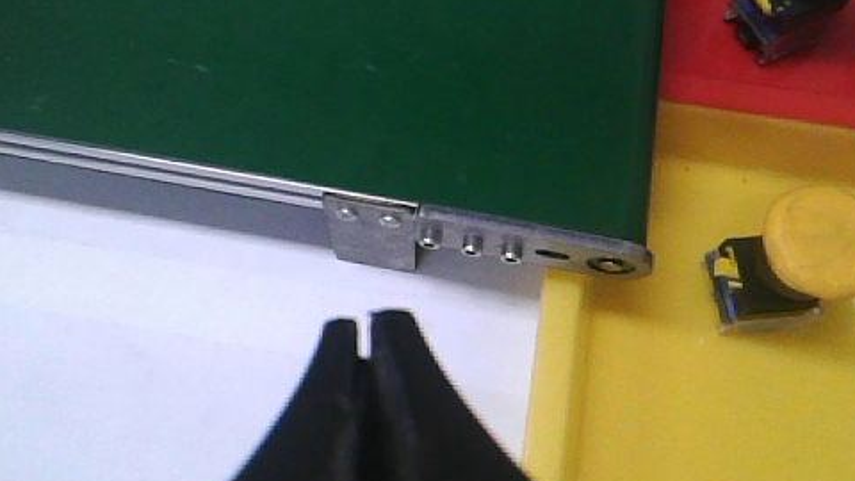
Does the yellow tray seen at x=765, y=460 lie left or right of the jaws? right
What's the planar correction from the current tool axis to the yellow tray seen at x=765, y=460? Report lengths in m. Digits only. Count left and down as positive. [-0.145, 0.153]
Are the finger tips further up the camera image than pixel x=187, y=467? yes
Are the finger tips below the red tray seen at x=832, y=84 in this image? yes
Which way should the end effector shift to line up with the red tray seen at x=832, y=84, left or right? right
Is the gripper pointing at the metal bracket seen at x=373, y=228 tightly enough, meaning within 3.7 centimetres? no
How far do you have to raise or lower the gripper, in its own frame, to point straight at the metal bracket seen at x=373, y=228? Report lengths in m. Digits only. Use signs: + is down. 0.072
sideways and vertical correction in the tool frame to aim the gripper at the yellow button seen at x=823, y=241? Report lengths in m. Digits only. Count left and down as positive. [-0.144, 0.057]
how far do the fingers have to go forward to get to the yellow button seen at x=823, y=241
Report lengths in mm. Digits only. 157
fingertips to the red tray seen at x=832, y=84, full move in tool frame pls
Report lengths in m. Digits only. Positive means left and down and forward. [-0.201, 0.040, 0.275]
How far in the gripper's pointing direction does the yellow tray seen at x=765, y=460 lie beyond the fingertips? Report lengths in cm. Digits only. 16.8
